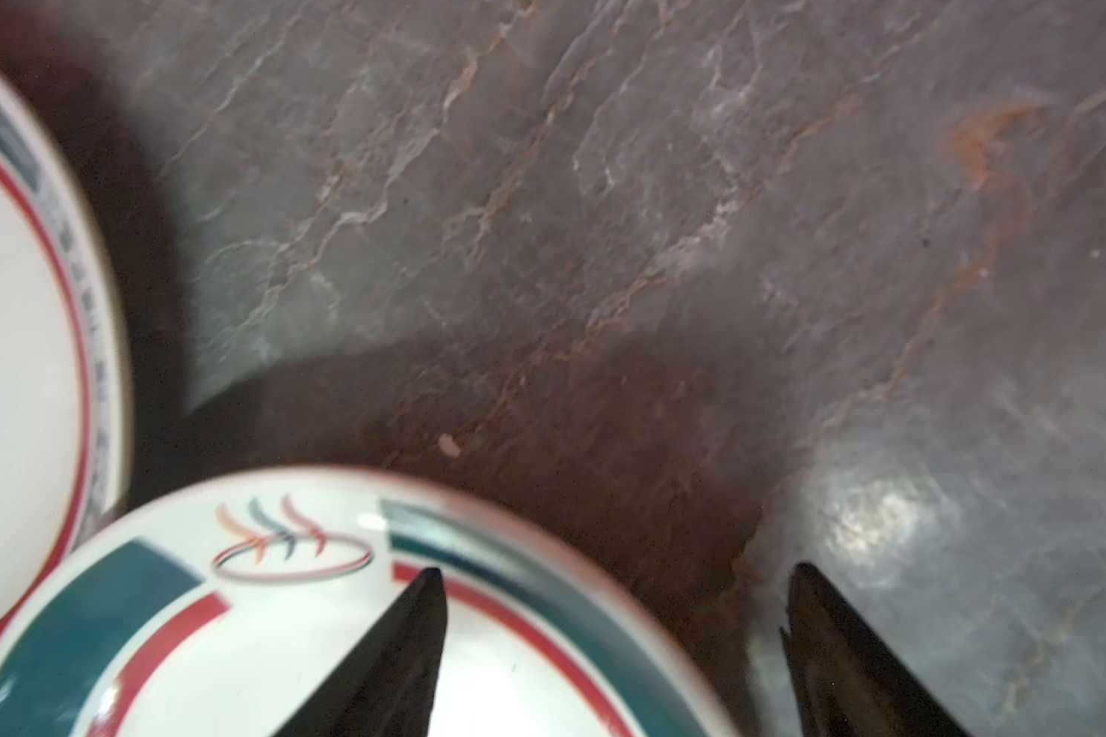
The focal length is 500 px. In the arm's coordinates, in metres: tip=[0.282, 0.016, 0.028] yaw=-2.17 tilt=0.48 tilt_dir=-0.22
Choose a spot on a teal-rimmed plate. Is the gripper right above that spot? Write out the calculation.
Teal-rimmed plate: pixel (291, 652)
Spot straight below the gripper: (620, 552)
Offset right in the picture ≈ -0.074 m
Offset up in the picture ≈ -0.024 m
Picture right, in the arm's axes = (cos(yaw), sin(yaw)) = (cos(-2.17), sin(-2.17)) = (-0.564, -0.826)
Picture up, in the arm's axes = (-sin(yaw), cos(yaw)) = (0.826, -0.564)
Move = offset right · picture right + offset up · picture up = -0.074 · (-0.564, -0.826) + (-0.024) · (0.826, -0.564) = (0.022, 0.075) m
Goal = tip + move = (0.282, 0.016) + (0.022, 0.075) = (0.304, 0.091) m
Distance to move = √(0.022² + 0.075²) = 0.078 m
Lined up (within 0.02 m)? 0.078 ≥ 0.02, so no
